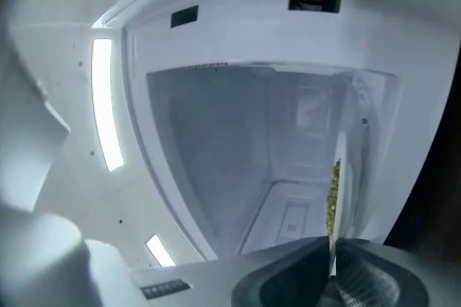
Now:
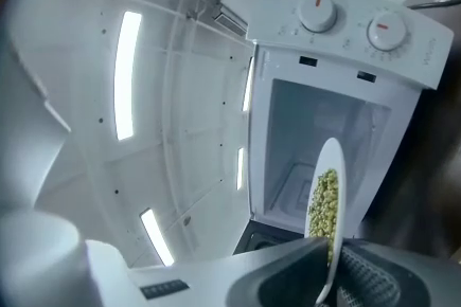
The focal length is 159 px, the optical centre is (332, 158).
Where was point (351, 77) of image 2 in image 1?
[280, 13]
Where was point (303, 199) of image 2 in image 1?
[285, 231]
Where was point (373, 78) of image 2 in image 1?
[334, 4]
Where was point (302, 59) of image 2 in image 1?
[176, 18]
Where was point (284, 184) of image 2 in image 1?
[258, 215]
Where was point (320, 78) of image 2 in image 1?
[211, 40]
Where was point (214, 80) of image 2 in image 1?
hidden
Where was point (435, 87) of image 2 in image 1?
out of view
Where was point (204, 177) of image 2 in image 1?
hidden
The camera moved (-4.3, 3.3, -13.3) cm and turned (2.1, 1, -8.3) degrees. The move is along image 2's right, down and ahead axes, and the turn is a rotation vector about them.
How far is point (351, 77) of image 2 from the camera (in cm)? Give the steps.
Same point in image 1: (280, 13)
Lens distortion: too large to triangulate
Estimated depth ≈ 19.5 cm
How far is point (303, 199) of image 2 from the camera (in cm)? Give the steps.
Same point in image 1: (285, 231)
Lens distortion: too large to triangulate
Estimated depth ≈ 44.2 cm
